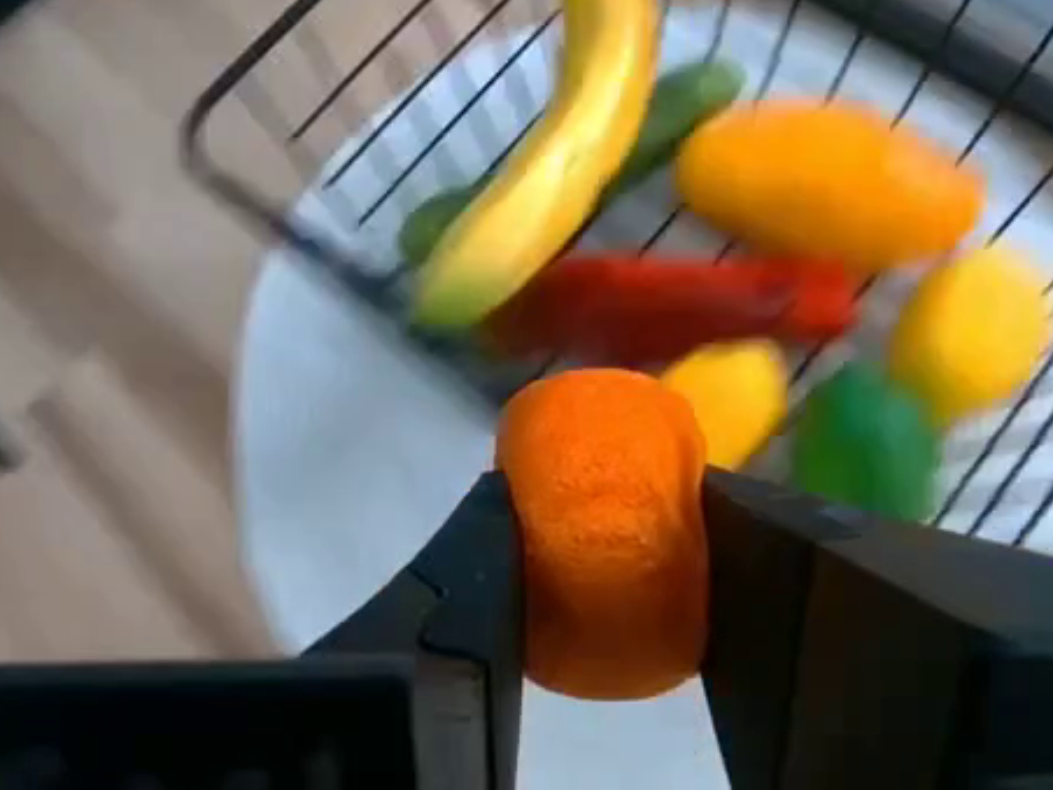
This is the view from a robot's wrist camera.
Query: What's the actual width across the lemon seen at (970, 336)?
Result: around 6.5 cm
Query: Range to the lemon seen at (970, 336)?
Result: around 26.6 cm
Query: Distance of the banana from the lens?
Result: around 26.6 cm
